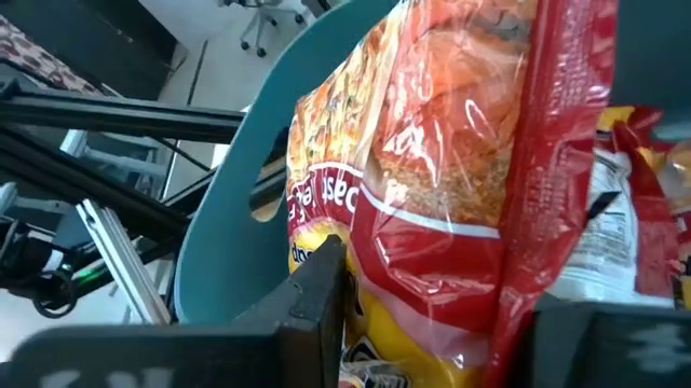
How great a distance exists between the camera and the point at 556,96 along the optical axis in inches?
2.39

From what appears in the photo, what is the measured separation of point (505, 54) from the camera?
66mm

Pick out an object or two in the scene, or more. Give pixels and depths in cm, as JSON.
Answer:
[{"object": "red-brown Maruchan packet", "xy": [454, 184], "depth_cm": 6.8}]

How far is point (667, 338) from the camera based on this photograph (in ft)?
0.116

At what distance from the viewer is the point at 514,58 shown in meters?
0.066

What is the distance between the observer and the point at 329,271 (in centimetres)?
8.0

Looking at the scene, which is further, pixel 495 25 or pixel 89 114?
pixel 89 114

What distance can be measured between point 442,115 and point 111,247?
0.357m

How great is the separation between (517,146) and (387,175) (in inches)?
1.05

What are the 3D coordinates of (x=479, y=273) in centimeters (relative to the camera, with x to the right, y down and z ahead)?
(2.5, 1.5, 6.6)

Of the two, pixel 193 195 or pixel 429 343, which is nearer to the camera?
pixel 429 343

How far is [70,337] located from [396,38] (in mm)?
80

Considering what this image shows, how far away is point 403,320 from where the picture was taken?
7.1 cm

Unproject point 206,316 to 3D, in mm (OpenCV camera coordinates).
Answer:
(-60, 53, 151)

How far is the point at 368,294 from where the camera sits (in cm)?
7.7

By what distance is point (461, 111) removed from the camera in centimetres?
6.7

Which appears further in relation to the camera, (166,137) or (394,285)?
(166,137)

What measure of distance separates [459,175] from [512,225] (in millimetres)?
14
